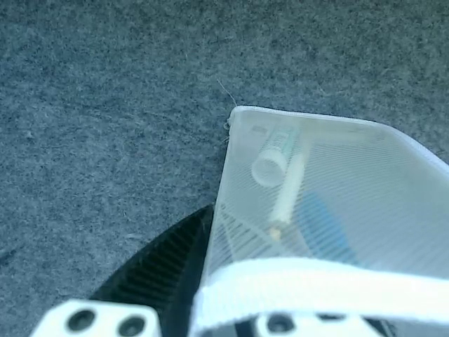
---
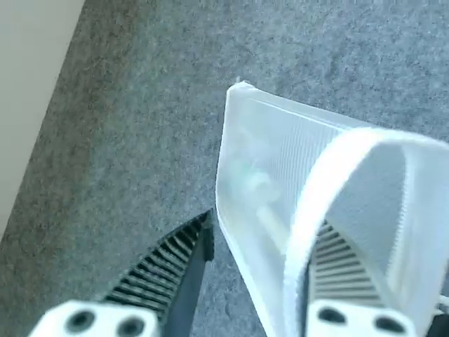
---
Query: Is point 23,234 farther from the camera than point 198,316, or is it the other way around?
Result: point 23,234
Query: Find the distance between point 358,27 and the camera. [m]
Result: 0.283
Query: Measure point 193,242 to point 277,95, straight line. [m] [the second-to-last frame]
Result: 0.161
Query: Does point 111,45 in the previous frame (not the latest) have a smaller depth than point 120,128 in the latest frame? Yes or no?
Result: Yes.
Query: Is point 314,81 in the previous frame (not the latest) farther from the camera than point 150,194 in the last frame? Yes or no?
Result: No.
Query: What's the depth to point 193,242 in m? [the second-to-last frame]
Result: 0.116
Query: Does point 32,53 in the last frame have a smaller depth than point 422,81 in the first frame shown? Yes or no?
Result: No.
